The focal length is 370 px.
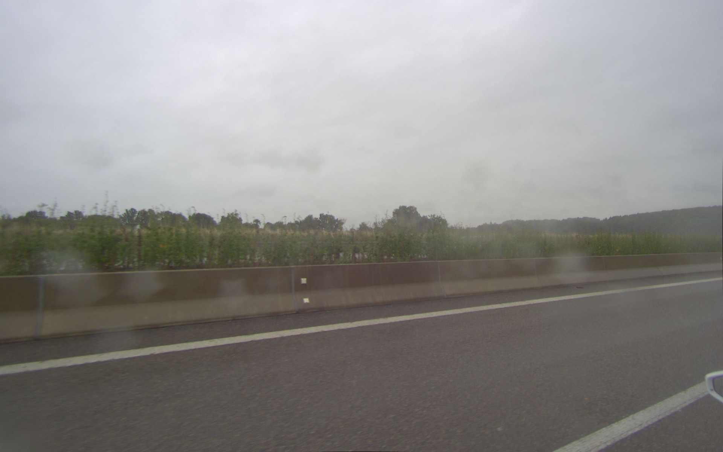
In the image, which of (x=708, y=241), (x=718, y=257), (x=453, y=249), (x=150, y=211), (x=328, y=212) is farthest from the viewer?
(x=708, y=241)

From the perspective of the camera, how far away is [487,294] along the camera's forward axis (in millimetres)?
8633

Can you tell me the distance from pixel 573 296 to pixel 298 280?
629 centimetres

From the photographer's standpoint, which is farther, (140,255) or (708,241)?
(708,241)

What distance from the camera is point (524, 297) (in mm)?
8446

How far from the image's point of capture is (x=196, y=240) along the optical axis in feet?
22.8

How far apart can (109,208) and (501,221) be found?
904 cm

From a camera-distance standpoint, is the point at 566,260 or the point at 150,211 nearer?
the point at 150,211

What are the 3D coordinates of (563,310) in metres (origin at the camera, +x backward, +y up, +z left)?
(-6.84, -1.45, -3.67)

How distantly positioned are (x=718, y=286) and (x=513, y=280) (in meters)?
6.25

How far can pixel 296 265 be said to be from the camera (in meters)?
6.82

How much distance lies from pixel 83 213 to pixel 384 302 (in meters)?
5.47

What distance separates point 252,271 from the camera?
6434 millimetres

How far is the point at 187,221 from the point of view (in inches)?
272

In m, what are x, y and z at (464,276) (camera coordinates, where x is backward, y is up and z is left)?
(-8.92, -1.10, -2.42)

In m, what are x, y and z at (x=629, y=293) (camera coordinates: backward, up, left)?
(-9.35, -1.56, -6.68)

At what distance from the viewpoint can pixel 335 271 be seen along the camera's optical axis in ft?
23.6

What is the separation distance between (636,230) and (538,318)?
11.6 meters

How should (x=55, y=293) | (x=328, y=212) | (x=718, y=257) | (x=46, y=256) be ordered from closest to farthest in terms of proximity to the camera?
(x=55, y=293) → (x=46, y=256) → (x=328, y=212) → (x=718, y=257)

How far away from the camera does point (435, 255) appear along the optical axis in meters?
9.32

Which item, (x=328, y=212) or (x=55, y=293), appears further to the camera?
(x=328, y=212)

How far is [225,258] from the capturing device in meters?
6.56

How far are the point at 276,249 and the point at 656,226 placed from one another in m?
16.4
